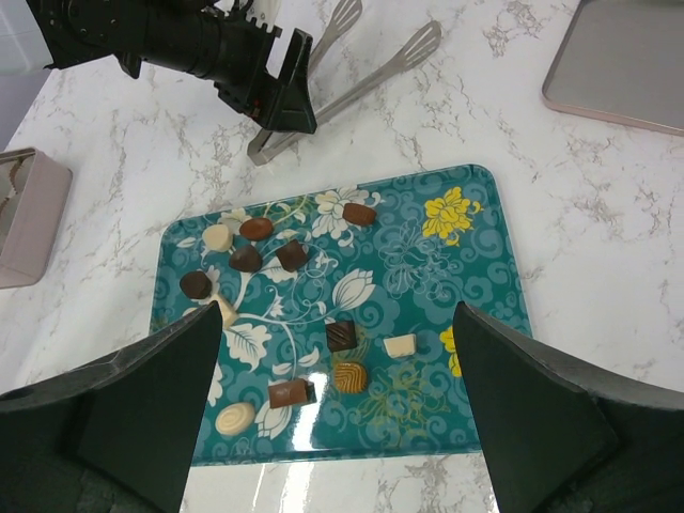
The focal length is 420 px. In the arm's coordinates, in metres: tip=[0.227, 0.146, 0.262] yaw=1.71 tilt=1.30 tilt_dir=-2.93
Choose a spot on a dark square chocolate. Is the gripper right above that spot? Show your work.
Dark square chocolate: at (340, 333)
Spot straight below the gripper: (412, 392)
Error right in the image ≈ -0.061 m
Error up in the image ≈ 0.053 m
Image right, in the arm's axes = (cos(yaw), sin(yaw)) = (cos(1.71), sin(1.71)) = (-0.139, 0.990)
Image up, in the arm's axes = (-sin(yaw), cos(yaw)) = (-0.990, -0.139)
Move = error right × image right + error up × image up = -0.061 × (-0.139, 0.990) + 0.053 × (-0.990, -0.139) = (-0.044, -0.068) m
Target = tip + move = (0.227, 0.146) + (-0.044, -0.068) = (0.183, 0.078) m
Distance to move = √((-0.044)² + (-0.068)²) = 0.081 m
Lined up (within 0.02 m)? 0.081 ≥ 0.02, so no
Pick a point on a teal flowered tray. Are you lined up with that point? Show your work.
Teal flowered tray: at (395, 275)
Spot straight below the gripper: (412, 392)
Error right in the image ≈ -0.008 m
Error up in the image ≈ 0.110 m
Image right, in the arm's axes = (cos(yaw), sin(yaw)) = (cos(1.71), sin(1.71)) = (-0.139, 0.990)
Image up, in the arm's axes = (-sin(yaw), cos(yaw)) = (-0.990, -0.139)
Move = error right × image right + error up × image up = -0.008 × (-0.139, 0.990) + 0.110 × (-0.990, -0.139) = (-0.108, -0.023) m
Target = tip + move = (0.227, 0.146) + (-0.108, -0.023) = (0.119, 0.123) m
Distance to move = √((-0.108)² + (-0.023)²) = 0.110 m
Lined up (within 0.02 m)? 0.110 ≥ 0.02, so no
